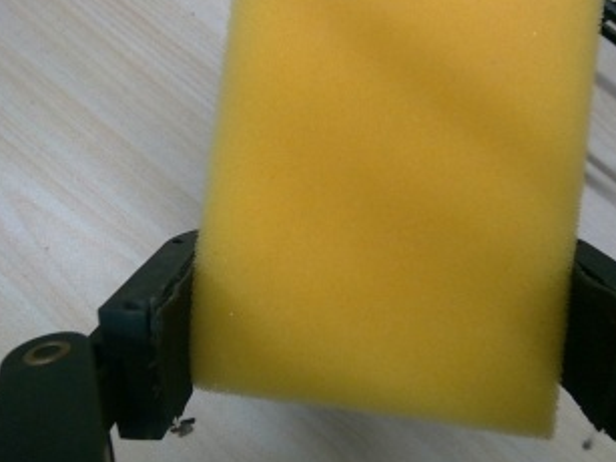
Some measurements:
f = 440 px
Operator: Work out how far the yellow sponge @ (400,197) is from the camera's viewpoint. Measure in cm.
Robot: 7.5
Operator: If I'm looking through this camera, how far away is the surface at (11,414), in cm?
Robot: 5.4
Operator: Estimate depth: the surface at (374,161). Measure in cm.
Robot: 7.6
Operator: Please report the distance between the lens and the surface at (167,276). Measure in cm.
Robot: 7.7
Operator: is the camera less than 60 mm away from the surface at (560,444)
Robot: No
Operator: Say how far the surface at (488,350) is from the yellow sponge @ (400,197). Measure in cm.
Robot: 3.1
